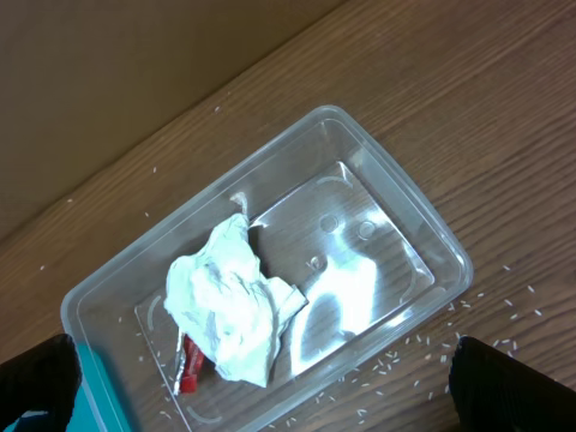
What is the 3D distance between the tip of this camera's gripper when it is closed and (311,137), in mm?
285

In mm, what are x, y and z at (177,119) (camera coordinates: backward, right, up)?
(-491, -143, 124)

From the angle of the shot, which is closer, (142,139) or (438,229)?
(438,229)

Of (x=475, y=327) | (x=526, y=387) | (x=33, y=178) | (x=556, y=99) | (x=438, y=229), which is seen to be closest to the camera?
(x=526, y=387)

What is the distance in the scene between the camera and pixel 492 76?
0.41m

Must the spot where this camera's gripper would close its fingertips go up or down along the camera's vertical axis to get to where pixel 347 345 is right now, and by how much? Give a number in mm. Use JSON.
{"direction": "down", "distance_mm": 89}

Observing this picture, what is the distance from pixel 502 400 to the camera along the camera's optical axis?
78 millimetres

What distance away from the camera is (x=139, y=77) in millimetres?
407

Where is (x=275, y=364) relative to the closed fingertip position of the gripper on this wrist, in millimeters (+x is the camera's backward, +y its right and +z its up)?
(-294, -7, -114)

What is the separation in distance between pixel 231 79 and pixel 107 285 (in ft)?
0.94

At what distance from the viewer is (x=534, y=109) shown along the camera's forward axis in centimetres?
39.1

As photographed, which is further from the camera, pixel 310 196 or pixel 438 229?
pixel 310 196

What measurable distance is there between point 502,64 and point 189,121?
13.98 inches

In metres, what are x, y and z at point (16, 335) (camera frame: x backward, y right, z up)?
(-0.470, -0.346, -0.152)

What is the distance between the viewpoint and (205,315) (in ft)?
1.25

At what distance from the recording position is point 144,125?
1.548 ft

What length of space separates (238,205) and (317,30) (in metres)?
0.25

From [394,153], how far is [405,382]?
224 millimetres

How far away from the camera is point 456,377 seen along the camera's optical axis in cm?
9.6

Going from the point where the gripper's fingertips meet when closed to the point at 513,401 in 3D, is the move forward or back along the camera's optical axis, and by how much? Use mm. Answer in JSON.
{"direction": "back", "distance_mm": 20}

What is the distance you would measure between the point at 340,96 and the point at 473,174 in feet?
0.54

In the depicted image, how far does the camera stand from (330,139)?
1.233ft

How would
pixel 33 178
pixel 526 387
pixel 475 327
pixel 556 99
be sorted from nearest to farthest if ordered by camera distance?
pixel 526 387 < pixel 475 327 < pixel 556 99 < pixel 33 178

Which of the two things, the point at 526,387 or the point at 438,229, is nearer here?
the point at 526,387

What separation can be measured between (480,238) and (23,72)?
44.6 cm

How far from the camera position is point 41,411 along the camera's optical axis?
0.08 m

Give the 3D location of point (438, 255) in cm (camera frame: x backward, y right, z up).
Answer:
(-33.2, 12.5, -3.2)
